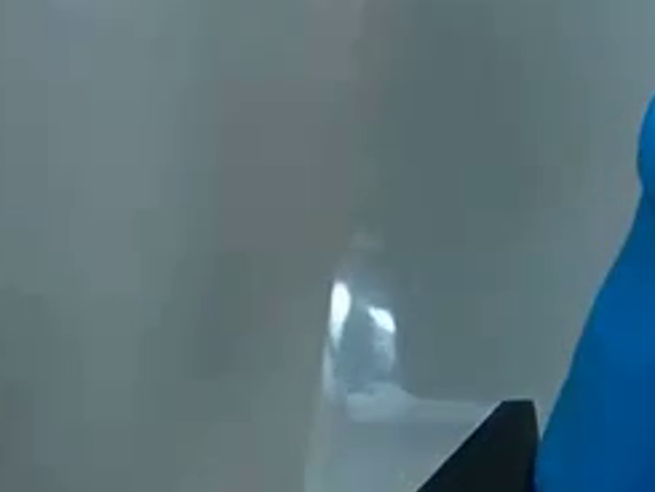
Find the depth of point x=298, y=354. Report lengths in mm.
142 mm
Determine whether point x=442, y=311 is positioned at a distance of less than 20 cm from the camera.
yes
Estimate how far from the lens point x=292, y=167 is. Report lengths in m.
0.137 m
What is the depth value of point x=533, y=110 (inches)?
4.9 in
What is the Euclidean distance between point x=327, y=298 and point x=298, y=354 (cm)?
1.1 cm
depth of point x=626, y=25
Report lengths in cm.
11.9 cm
